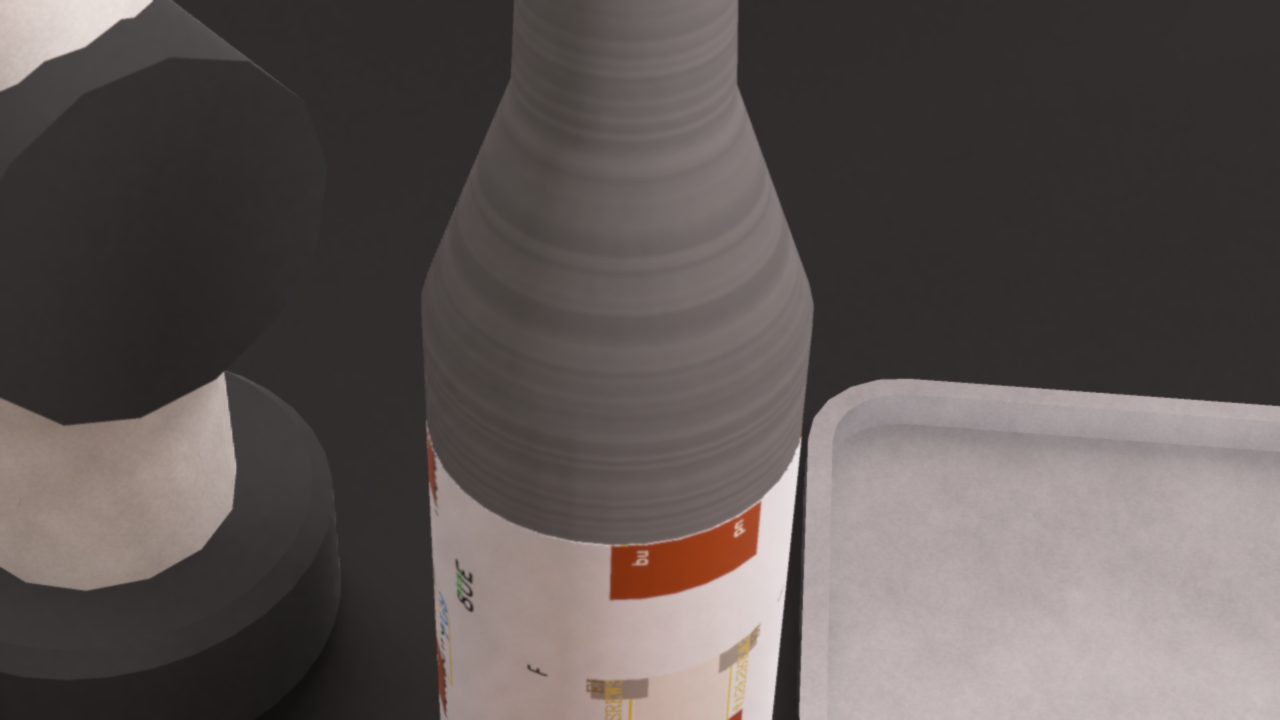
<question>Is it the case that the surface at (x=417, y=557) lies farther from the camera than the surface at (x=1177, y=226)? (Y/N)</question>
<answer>N.</answer>
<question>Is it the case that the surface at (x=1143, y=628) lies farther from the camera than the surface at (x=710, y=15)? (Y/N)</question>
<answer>Y.</answer>
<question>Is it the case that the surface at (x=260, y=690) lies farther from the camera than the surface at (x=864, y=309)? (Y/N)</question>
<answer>N.</answer>
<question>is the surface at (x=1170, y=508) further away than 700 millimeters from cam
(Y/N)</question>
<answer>N.</answer>
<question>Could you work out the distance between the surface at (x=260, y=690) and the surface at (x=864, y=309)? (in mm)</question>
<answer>191 millimeters.</answer>
